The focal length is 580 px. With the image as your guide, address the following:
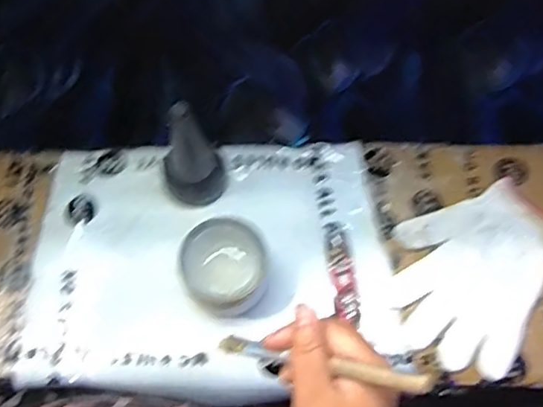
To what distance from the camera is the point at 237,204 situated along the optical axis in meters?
0.61

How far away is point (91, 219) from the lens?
59.7cm

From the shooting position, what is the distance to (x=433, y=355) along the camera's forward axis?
1.821 feet

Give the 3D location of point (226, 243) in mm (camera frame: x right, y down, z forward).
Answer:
(-43, 38, 551)

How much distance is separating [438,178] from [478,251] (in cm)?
8.8

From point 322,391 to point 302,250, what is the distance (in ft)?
0.80

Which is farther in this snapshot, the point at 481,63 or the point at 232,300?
the point at 481,63

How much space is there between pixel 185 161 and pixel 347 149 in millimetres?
180

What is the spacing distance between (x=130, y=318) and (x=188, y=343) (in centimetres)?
6.1

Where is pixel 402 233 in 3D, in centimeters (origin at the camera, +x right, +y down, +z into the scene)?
(13.3, 3.0, 60.0)

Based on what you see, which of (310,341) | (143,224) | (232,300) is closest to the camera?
(310,341)

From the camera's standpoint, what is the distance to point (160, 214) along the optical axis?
0.60 meters

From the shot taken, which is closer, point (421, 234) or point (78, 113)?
point (421, 234)

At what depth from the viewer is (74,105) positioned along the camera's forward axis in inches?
26.95

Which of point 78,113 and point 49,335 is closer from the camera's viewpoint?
point 49,335

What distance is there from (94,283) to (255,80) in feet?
0.89

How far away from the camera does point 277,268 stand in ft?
1.90

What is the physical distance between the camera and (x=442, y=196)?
0.62m

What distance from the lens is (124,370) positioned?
21.33 inches

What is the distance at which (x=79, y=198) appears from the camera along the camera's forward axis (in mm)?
607

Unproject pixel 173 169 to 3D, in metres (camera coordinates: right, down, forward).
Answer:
(-0.098, -0.034, 0.574)

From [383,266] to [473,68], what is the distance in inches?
11.60

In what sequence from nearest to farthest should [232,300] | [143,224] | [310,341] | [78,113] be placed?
[310,341] → [232,300] → [143,224] → [78,113]
